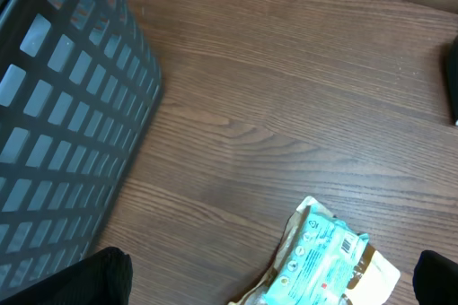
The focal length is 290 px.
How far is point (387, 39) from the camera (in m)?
0.424
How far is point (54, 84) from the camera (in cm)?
21.1
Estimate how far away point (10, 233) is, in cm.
22.4
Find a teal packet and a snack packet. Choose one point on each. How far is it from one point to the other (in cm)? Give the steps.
Teal packet: pixel (306, 291), depth: about 32.9 cm
Snack packet: pixel (330, 278), depth: about 33.2 cm
Offset across the image: about 3.1 cm
Depth offset = 33.2 - 32.9 = 0.3 cm
Distance = sqrt(offset across the image^2 + depth offset^2) = sqrt(3.1^2 + 0.3^2) = 3.1 cm
